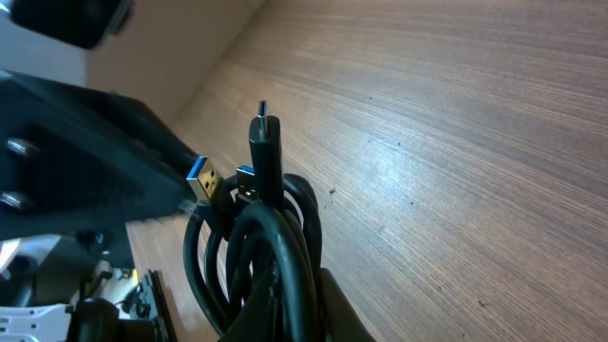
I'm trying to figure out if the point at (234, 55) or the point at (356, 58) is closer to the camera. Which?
point at (356, 58)

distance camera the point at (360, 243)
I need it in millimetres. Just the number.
387

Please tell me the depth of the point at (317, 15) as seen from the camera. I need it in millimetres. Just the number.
678

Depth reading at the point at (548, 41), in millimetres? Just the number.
355

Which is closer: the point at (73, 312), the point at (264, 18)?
point at (73, 312)

